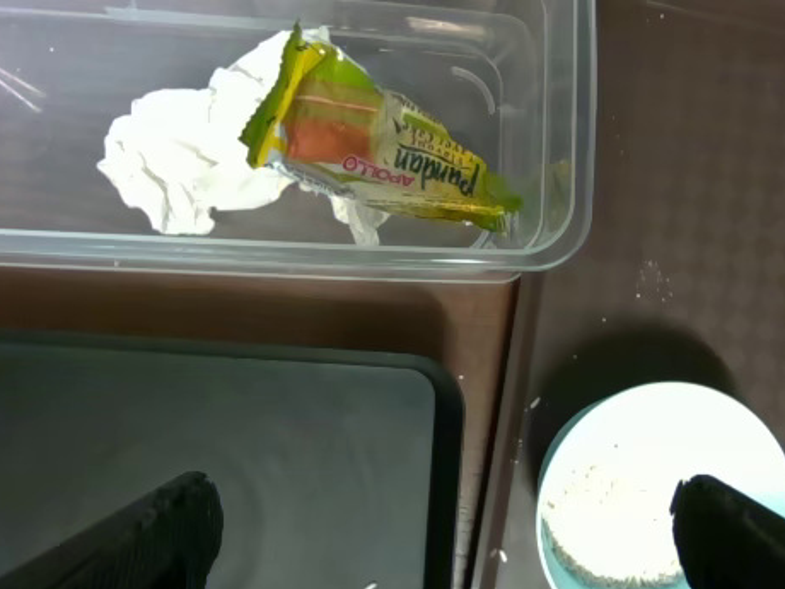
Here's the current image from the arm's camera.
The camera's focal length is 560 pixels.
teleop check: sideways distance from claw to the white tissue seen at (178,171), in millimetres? 118mm left
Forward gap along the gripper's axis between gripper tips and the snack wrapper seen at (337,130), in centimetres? 16cm
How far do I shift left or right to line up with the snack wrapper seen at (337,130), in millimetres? 44mm left
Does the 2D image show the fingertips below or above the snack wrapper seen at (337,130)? below
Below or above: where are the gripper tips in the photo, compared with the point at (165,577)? above
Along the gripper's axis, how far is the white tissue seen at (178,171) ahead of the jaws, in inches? 7in
